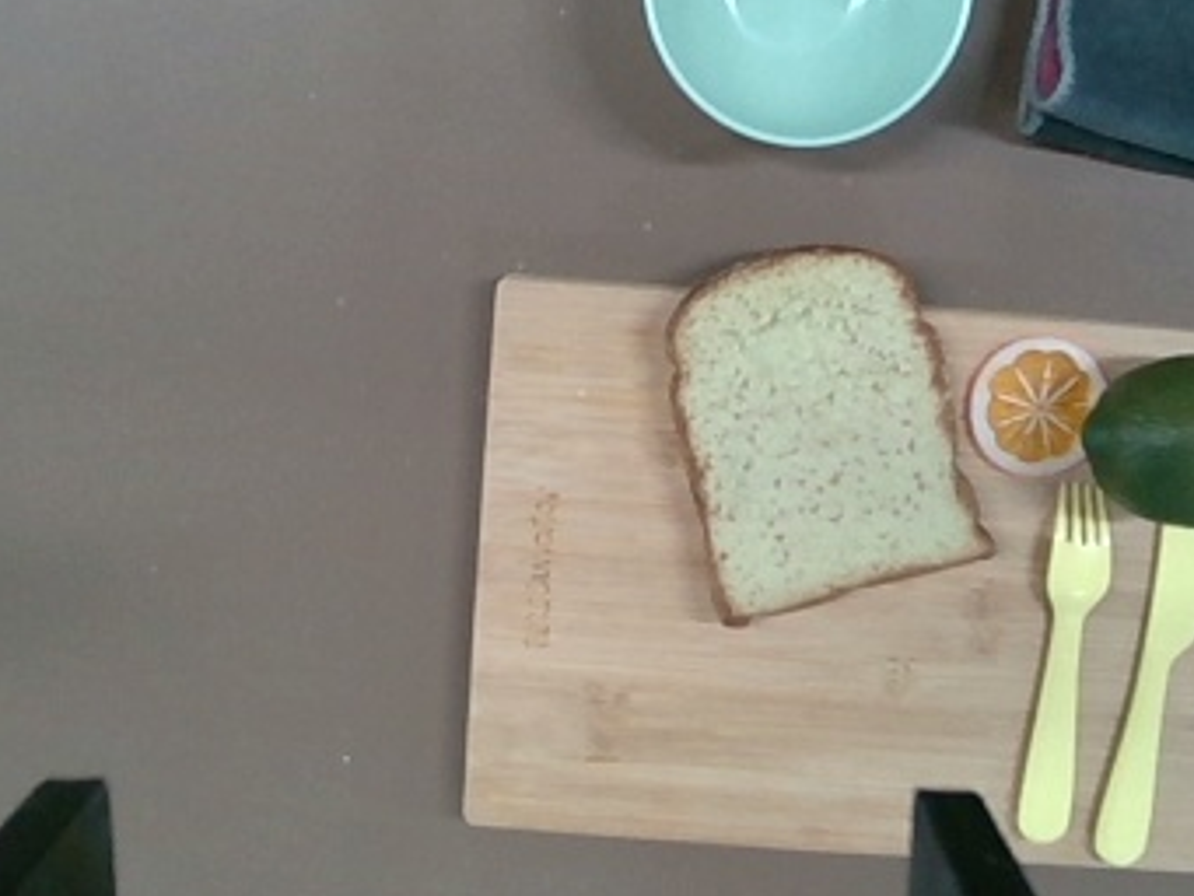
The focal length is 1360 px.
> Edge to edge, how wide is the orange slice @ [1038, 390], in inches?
roughly 1.9in
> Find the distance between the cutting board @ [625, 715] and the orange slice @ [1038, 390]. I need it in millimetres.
roughly 220mm
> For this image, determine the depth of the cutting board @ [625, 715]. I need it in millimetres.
roughly 578mm
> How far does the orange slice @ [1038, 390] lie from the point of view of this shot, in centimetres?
roughly 55.0cm
